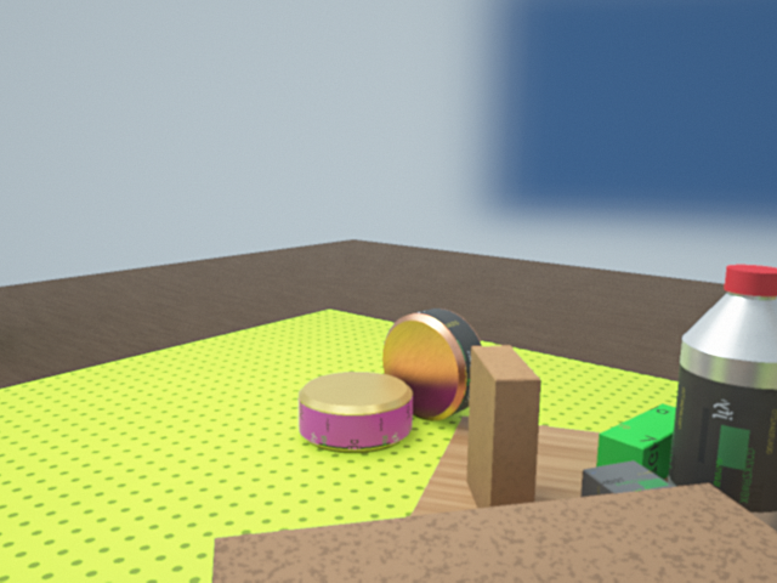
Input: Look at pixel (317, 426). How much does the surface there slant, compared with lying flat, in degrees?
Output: 90 deg
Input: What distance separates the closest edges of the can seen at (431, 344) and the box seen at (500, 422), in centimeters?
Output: 8cm
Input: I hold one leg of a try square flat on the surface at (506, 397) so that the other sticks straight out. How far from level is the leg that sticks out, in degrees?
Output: 0 deg
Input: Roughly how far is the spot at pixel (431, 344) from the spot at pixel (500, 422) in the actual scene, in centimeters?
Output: 16cm
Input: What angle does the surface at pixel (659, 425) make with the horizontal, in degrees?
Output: 0 deg
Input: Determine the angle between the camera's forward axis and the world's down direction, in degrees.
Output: 78 deg
